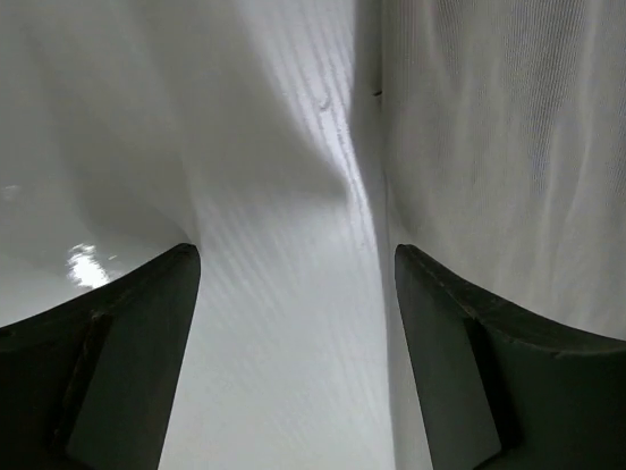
[INFO] fingertips to the cloth seen at 514,95: 0.097 metres
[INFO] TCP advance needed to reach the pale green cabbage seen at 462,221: Not in the image
